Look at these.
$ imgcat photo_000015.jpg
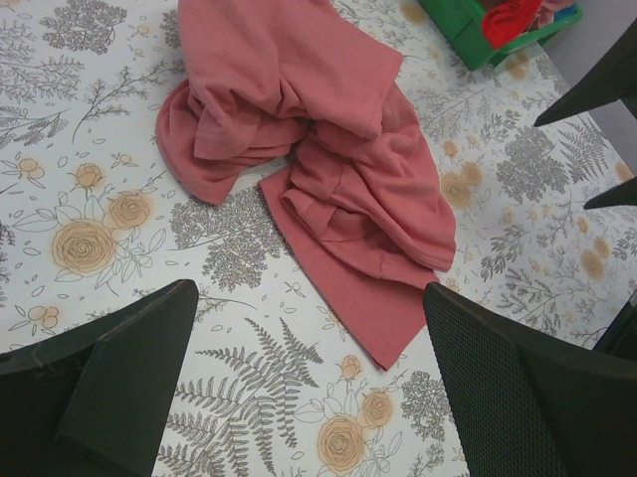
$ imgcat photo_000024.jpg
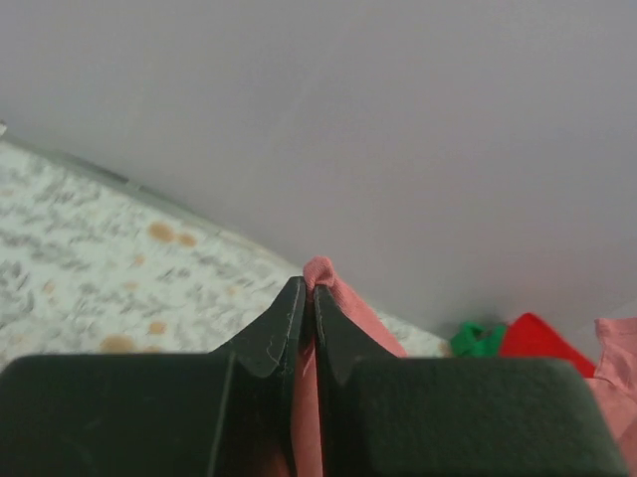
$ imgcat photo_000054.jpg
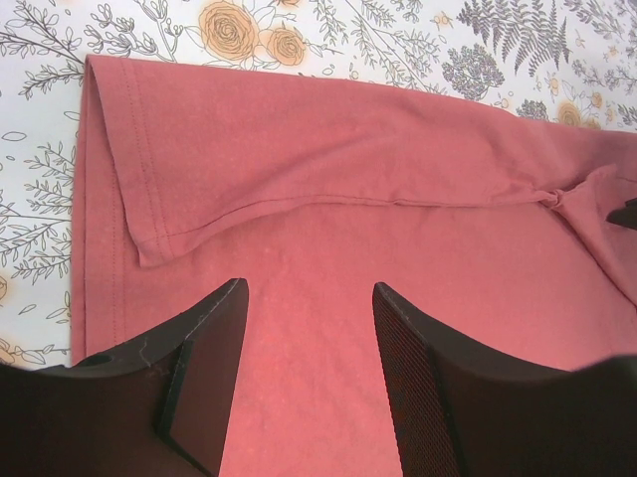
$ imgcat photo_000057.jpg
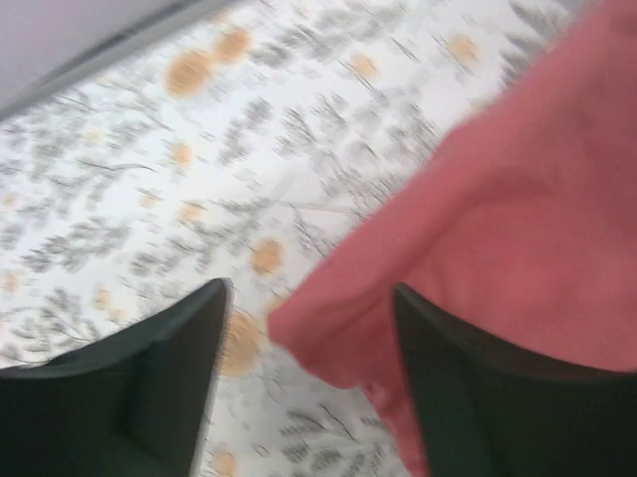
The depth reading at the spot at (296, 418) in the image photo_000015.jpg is 288 mm.
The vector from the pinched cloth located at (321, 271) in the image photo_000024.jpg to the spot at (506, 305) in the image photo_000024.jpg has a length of 804 mm.
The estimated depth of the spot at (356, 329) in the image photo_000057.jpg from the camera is 174 mm.
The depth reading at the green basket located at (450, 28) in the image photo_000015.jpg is 516 mm.
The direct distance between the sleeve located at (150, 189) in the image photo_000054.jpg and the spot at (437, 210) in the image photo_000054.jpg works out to 221 mm.
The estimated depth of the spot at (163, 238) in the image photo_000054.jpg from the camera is 233 mm.
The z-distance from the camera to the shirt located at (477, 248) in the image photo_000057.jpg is 166 mm.
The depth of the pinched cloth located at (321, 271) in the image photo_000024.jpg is 149 mm.
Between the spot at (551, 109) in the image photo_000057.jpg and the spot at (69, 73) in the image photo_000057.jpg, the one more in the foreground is the spot at (551, 109) in the image photo_000057.jpg.
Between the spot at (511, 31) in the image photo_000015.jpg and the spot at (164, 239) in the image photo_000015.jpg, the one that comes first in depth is the spot at (164, 239) in the image photo_000015.jpg.
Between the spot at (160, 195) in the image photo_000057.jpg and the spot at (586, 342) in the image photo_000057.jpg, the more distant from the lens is the spot at (160, 195) in the image photo_000057.jpg.
